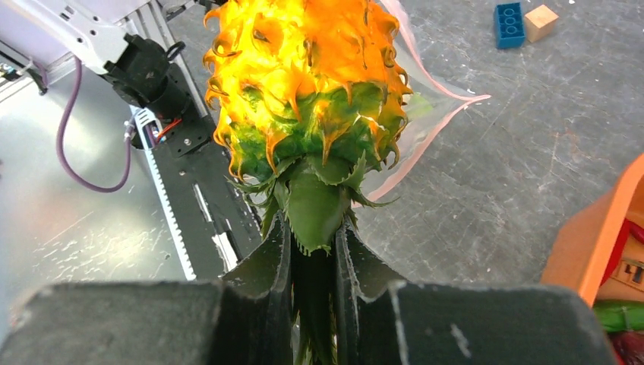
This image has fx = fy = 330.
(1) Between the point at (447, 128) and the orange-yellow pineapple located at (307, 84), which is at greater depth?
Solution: Probably the point at (447, 128).
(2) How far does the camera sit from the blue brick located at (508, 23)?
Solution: Approximately 46.0cm.
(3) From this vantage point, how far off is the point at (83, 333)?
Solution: Depth: 3.1cm.
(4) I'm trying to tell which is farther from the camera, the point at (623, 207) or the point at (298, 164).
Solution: The point at (623, 207) is further.
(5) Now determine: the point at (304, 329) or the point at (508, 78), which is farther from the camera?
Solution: I think the point at (508, 78).
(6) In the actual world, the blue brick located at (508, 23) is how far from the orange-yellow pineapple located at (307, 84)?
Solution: Close to 47.5cm.
